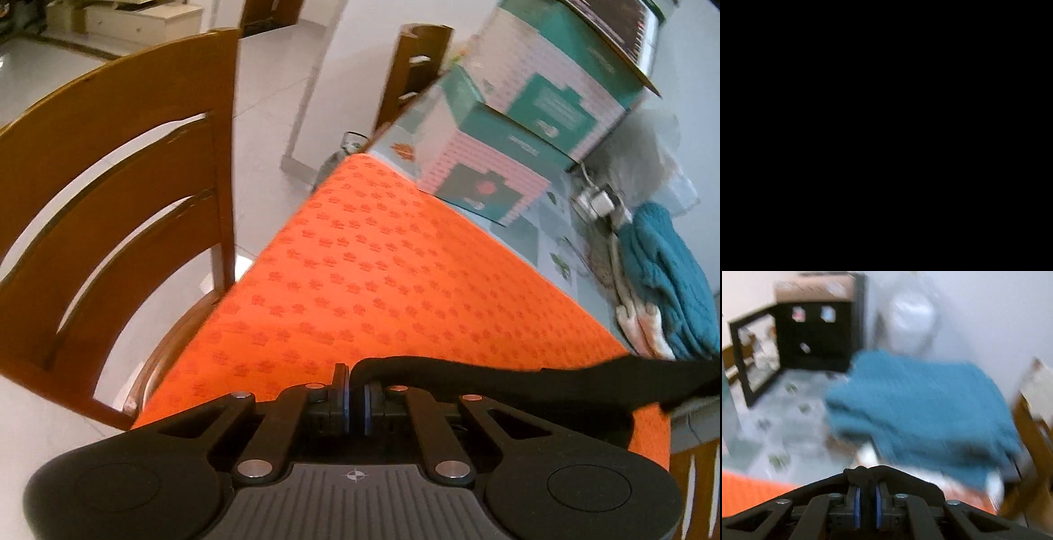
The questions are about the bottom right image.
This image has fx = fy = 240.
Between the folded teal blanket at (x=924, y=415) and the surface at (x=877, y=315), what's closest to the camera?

folded teal blanket at (x=924, y=415)

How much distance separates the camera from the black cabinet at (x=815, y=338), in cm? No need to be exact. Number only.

79

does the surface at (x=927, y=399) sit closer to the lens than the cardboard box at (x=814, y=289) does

yes

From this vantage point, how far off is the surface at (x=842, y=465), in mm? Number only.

475

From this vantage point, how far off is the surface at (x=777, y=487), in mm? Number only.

403

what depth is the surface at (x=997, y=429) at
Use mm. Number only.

323

